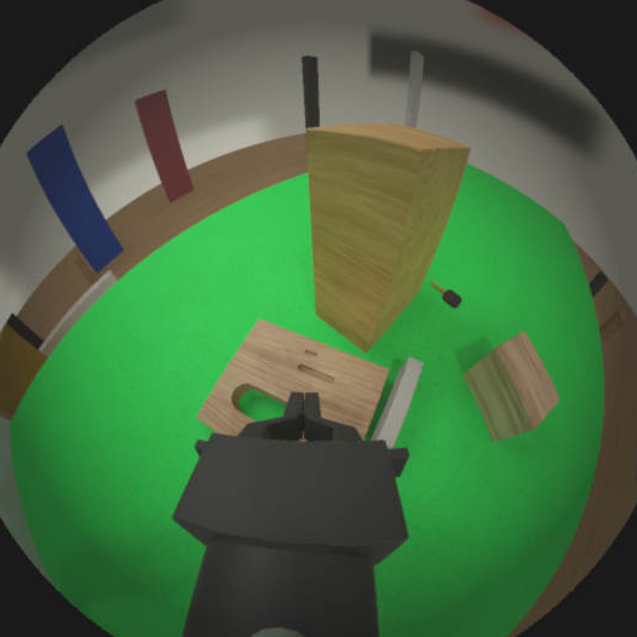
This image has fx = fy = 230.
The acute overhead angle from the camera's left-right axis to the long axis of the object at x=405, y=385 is 62°.
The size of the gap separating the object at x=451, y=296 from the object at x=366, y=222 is 0.023 metres.
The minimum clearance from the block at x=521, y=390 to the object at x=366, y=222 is 0.095 metres.
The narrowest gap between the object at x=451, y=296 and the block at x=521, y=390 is 0.076 metres.
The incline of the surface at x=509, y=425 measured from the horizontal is 90°.
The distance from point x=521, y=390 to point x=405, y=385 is 0.104 metres.
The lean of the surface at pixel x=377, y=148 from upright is 0°.
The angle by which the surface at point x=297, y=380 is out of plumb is 90°.
